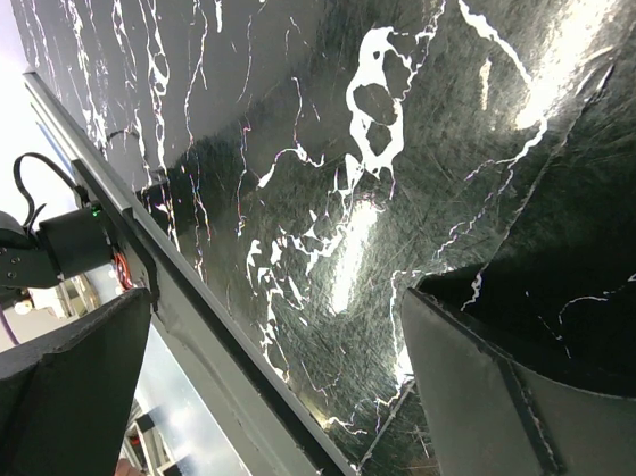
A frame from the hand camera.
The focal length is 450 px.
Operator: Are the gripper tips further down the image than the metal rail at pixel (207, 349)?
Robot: no
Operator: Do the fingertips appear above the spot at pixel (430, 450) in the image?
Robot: yes
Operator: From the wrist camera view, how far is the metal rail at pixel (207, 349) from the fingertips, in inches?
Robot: 8.8
